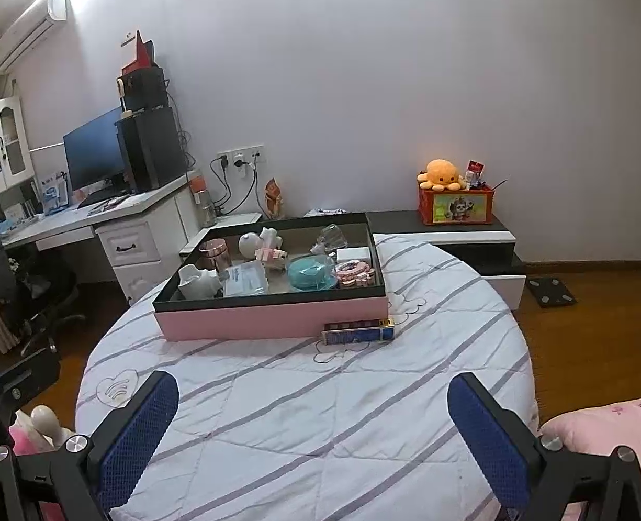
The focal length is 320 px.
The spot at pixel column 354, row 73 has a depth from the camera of 1.30 meters.
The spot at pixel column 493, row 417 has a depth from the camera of 0.07 meters.
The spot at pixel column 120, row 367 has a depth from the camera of 0.33 meters.
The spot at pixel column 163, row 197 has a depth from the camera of 1.28 meters.
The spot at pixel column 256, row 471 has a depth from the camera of 0.21 meters.
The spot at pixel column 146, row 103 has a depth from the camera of 1.18 meters.
